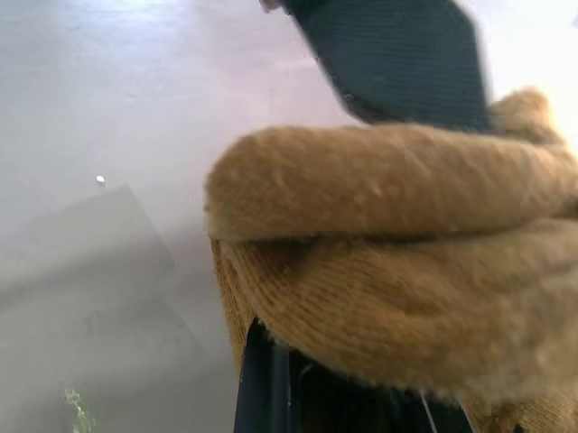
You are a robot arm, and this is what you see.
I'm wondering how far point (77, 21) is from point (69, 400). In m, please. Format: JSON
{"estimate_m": 0.147}
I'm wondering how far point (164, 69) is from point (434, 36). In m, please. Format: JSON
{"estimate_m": 0.113}
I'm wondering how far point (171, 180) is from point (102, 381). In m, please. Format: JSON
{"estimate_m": 0.062}
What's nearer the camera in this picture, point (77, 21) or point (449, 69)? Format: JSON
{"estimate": "point (449, 69)"}
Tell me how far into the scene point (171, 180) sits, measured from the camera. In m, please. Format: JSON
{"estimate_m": 0.120}
